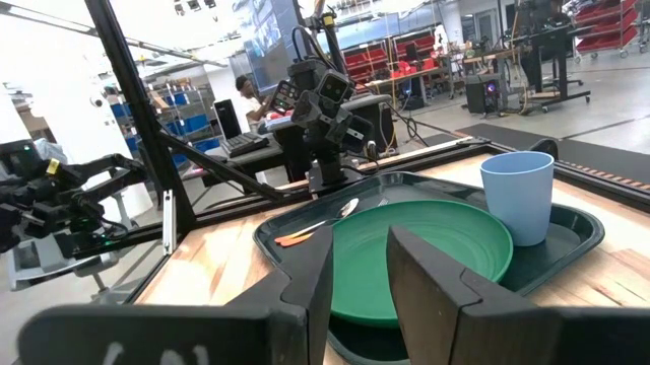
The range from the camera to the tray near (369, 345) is 30.7 cm.
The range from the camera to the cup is 37.8 cm.
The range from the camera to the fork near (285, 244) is 59.0 cm.
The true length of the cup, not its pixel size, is 12.1 cm.
